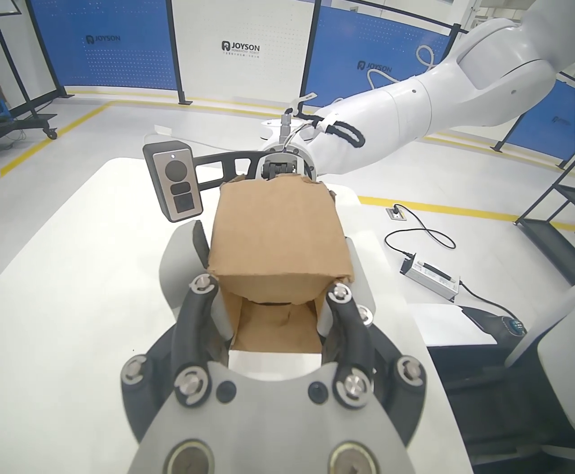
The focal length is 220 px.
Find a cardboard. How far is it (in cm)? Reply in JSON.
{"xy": [278, 249], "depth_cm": 10.8}
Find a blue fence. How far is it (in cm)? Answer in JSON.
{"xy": [102, 41], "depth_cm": 203.4}
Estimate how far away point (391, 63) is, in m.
2.19
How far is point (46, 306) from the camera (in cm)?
24.7
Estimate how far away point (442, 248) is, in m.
1.34
